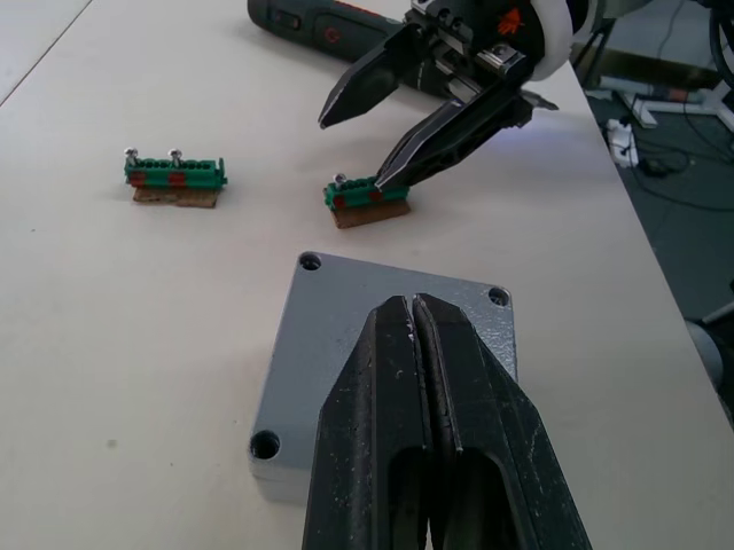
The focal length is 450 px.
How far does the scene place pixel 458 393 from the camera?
6.3cm

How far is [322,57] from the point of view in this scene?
13.20 inches

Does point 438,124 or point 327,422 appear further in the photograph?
point 438,124

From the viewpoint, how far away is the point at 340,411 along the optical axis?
0.064 meters

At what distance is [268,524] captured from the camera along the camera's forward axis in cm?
15.3

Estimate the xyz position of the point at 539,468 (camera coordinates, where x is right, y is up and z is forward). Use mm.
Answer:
(22, -25, 57)

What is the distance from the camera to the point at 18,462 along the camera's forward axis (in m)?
0.156

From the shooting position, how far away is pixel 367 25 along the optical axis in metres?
0.309

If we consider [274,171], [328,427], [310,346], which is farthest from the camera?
[274,171]

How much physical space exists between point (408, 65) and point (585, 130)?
16.4cm

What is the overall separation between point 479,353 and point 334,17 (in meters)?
0.317

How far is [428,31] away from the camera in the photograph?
227 millimetres

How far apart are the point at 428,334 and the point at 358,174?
0.202 metres

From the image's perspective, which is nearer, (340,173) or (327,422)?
(327,422)

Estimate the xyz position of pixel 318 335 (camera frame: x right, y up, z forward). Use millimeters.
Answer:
(-15, -18, 135)

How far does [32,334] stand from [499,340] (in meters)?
0.185

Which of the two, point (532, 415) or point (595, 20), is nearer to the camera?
point (532, 415)

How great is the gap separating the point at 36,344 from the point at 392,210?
0.175 metres

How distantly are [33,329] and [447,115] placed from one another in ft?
0.671

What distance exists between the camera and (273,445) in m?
0.127

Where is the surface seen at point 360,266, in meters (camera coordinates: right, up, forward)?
(-0.002, 0.002, 0.149)

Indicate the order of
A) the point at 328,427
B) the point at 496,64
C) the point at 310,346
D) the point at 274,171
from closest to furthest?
the point at 328,427 < the point at 310,346 < the point at 496,64 < the point at 274,171

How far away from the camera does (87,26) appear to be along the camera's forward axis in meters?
0.332
